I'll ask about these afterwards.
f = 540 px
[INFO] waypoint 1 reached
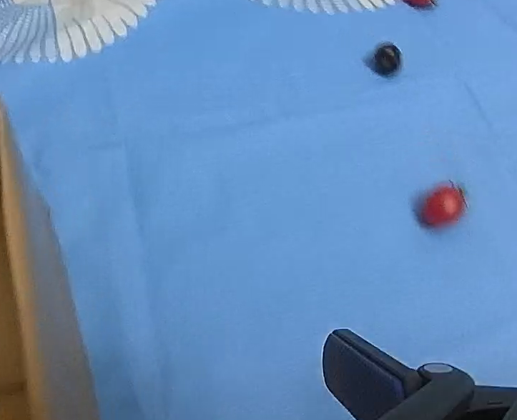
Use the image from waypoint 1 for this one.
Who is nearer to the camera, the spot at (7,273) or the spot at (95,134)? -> spot at (7,273)
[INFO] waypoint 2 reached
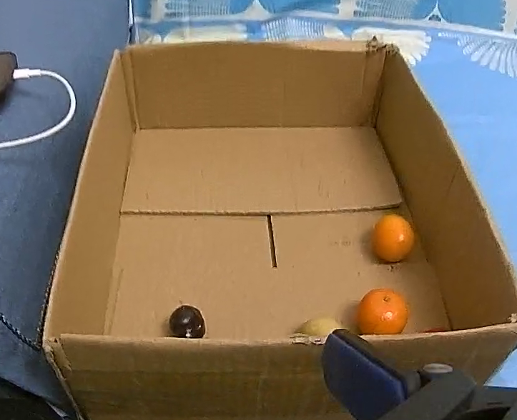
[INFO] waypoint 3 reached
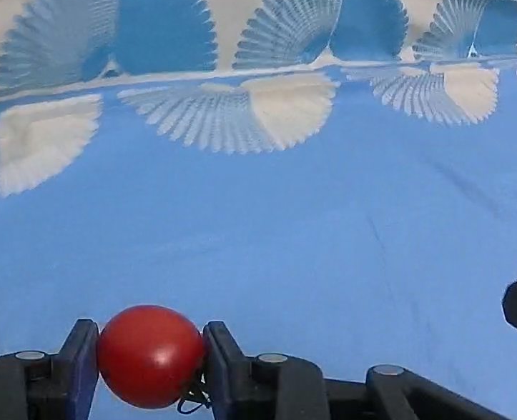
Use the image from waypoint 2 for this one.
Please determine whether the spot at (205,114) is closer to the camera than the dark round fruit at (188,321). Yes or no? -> No
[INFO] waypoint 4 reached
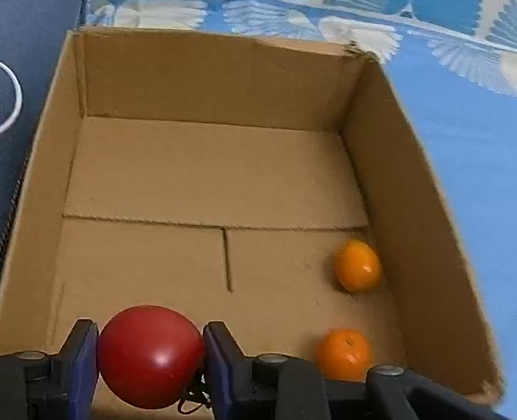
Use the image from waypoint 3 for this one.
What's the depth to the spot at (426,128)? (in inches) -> 26.4
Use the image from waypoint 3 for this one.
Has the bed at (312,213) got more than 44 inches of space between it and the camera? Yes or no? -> No
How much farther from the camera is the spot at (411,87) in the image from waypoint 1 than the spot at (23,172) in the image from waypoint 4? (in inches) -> 2.9
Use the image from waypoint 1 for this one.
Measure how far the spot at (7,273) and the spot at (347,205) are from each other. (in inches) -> 9.6
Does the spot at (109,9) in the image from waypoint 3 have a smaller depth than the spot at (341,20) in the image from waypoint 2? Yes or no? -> Yes
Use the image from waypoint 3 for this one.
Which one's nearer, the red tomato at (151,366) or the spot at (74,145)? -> red tomato at (151,366)
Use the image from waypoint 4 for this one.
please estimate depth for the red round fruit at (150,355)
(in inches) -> 5.2
